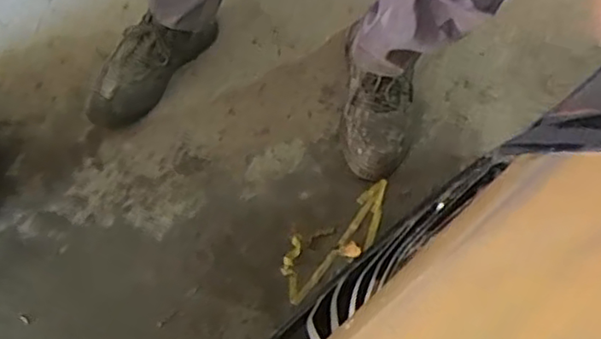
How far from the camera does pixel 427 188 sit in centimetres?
102.0

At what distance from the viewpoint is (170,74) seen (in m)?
0.965

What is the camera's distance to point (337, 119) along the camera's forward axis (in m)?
1.017

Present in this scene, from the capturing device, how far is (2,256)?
35.08 inches

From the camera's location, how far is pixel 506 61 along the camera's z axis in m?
1.091

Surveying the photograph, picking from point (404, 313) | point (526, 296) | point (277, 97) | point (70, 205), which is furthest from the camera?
point (277, 97)

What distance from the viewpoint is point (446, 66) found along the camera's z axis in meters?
1.071

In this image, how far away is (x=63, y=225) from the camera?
3.023ft

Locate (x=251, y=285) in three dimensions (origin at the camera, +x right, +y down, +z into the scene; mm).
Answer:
(-75, 172, 933)

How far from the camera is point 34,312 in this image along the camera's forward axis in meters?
0.874

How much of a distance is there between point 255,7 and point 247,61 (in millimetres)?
104

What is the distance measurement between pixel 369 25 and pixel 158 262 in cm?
44.9

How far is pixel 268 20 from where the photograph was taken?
106.1cm

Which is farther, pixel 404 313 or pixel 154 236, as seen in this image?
pixel 154 236

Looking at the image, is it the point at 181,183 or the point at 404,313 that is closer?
the point at 404,313

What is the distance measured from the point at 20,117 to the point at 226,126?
328 mm

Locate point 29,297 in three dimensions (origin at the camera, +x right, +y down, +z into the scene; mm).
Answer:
(-400, 190, 881)

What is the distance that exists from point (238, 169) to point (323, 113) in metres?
0.162

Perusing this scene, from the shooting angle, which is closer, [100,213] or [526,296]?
[526,296]

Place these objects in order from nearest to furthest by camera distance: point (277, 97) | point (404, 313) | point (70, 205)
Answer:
point (404, 313), point (70, 205), point (277, 97)

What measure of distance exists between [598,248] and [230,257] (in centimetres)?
79.0

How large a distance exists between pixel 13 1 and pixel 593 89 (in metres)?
0.997

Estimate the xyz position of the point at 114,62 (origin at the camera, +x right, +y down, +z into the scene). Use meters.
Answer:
(-0.291, -0.167, 0.958)
